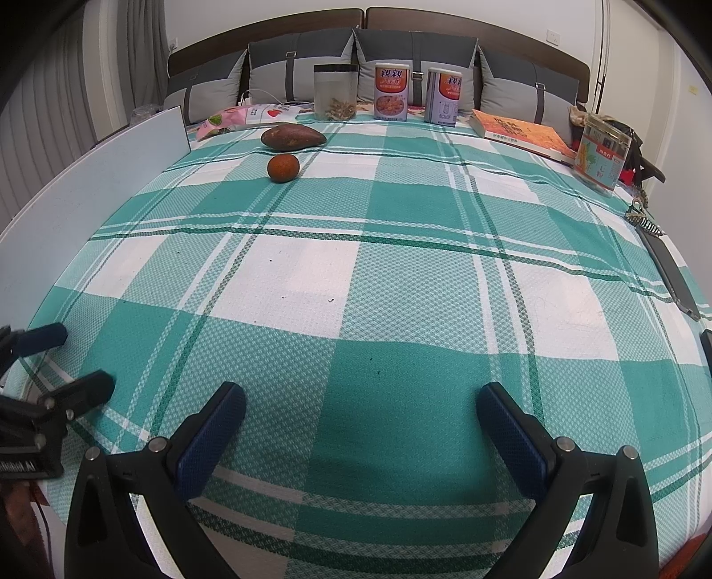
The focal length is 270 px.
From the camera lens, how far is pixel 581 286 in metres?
0.152

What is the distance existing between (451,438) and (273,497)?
0.074 m

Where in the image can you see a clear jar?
[335,92]

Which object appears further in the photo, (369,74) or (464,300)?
(369,74)

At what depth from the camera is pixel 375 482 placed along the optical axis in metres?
0.086

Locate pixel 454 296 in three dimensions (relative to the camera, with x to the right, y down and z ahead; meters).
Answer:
(0.052, -0.005, 0.145)

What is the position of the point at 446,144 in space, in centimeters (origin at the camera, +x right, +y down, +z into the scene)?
(12.3, -23.1, 33.0)

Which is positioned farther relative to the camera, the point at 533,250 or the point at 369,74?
the point at 369,74

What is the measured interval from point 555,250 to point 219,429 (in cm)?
24.5

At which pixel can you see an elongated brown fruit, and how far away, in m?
(293, 137), 0.288 m

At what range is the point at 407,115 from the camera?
0.466m

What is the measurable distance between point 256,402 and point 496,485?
106 millimetres

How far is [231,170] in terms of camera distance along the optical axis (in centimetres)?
27.6

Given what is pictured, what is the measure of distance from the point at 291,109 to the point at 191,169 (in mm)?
304

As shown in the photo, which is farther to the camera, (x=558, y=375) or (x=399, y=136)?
(x=399, y=136)

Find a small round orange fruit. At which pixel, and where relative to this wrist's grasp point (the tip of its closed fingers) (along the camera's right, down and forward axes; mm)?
[283,168], offset (-73, -166, 99)

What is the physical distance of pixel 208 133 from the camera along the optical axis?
416mm

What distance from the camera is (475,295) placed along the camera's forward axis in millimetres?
146

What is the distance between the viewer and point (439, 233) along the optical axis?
184mm

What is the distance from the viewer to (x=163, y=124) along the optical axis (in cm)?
28.3

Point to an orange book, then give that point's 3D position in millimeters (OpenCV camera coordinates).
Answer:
(521,132), at (311, -334, 382)
